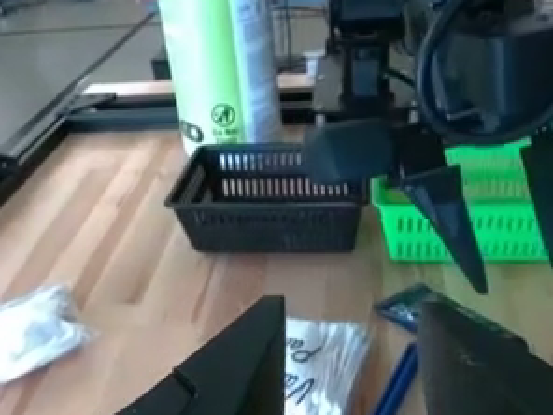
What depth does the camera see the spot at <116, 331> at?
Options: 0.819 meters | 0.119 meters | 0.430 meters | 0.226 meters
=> 0.430 meters
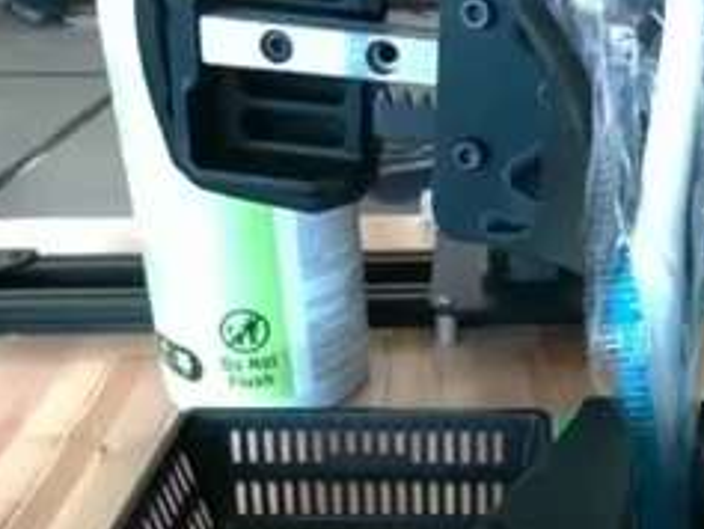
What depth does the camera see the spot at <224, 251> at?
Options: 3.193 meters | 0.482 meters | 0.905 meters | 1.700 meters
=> 0.482 meters
